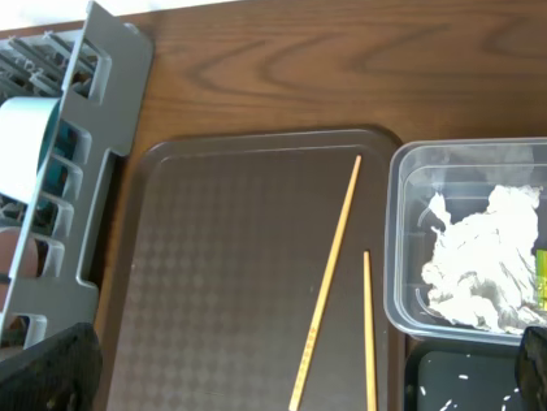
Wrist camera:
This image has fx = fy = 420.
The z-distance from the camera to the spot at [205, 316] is 41 centimetres.
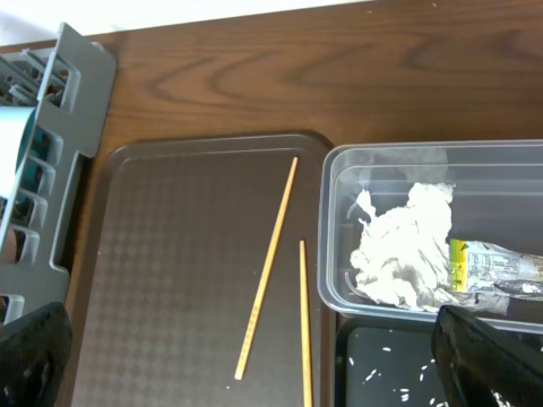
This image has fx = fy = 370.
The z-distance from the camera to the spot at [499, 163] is 32 centimetres.
